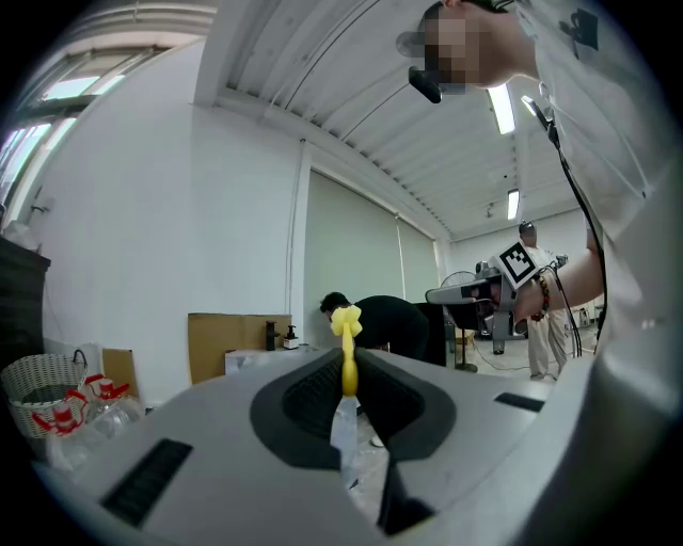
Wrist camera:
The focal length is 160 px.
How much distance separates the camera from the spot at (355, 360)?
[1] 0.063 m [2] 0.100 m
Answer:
[2] 0.100 m
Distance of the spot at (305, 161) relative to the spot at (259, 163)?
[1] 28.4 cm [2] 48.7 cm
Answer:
[2] 48.7 cm
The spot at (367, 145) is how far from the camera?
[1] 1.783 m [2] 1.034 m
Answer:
[1] 1.783 m
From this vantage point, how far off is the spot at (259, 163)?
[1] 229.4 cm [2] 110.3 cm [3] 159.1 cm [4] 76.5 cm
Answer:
[2] 110.3 cm
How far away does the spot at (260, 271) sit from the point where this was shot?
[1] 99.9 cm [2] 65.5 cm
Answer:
[1] 99.9 cm
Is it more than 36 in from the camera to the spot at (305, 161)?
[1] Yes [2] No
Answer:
[1] Yes
